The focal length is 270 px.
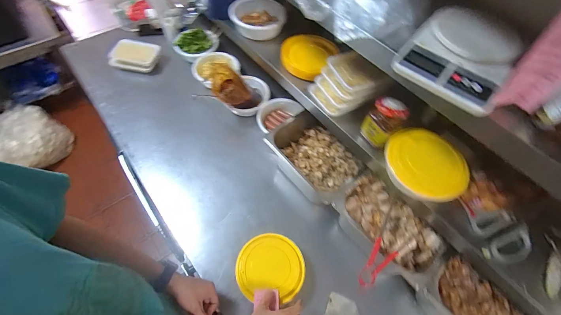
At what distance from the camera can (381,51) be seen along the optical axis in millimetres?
472

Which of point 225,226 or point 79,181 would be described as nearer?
point 225,226

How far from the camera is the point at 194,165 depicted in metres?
0.87

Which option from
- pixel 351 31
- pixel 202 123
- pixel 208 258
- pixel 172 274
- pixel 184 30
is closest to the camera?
pixel 351 31

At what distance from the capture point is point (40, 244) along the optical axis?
28.0 centimetres

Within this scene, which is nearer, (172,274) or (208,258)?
(172,274)

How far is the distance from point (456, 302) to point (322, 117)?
533 mm

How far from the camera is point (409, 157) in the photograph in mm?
590

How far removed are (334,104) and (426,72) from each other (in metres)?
0.27

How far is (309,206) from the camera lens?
82.8 centimetres

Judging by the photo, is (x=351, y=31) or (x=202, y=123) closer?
(x=351, y=31)

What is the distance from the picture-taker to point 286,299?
63.3 cm

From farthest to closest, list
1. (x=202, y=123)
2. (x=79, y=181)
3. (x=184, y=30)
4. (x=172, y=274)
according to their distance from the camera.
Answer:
(x=79, y=181)
(x=184, y=30)
(x=202, y=123)
(x=172, y=274)

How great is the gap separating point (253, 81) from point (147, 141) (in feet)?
1.42

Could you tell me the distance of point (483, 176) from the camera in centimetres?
61.2

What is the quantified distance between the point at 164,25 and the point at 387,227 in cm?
122.1

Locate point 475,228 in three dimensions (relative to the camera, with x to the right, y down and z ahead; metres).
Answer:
(0.404, 0.148, 0.558)

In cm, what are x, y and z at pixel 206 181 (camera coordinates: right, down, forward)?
(-23.1, 7.6, 84.0)

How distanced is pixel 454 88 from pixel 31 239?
1.850ft

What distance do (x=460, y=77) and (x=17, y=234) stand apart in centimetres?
58.3

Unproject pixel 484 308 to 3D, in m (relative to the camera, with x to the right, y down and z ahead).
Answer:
(0.454, 0.335, 0.596)

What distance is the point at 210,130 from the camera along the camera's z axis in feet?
3.21

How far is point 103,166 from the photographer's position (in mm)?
1739
